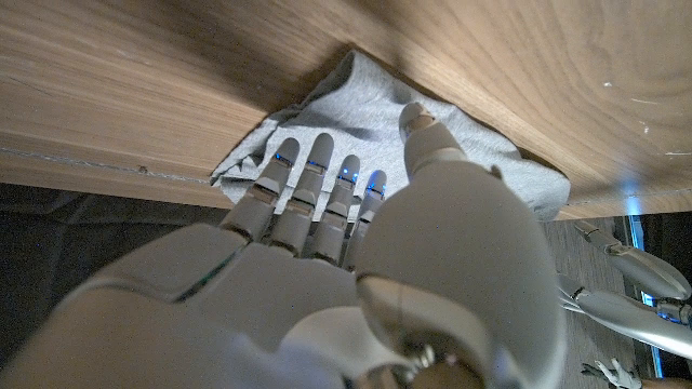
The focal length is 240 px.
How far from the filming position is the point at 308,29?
0.108m

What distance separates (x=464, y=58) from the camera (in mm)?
120

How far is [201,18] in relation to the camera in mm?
105

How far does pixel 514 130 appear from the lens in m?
0.186

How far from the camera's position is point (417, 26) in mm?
104

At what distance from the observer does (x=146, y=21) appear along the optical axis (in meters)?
0.108

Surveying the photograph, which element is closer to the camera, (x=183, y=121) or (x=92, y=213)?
(x=183, y=121)

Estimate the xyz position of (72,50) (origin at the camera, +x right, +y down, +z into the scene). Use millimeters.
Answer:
(-142, -73, 126)

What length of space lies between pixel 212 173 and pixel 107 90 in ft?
0.559

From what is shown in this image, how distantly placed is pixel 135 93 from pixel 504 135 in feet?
0.887

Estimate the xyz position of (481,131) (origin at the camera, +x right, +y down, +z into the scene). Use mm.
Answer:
(102, -47, 176)

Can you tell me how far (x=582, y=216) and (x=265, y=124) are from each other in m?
0.688

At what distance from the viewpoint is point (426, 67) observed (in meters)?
0.127

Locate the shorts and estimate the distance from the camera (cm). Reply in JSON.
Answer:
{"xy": [368, 88], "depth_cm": 13.3}

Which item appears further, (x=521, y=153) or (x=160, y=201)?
(x=160, y=201)

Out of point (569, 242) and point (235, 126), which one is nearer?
point (235, 126)

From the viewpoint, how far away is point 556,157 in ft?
0.757

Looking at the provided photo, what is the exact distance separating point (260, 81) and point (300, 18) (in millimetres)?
52
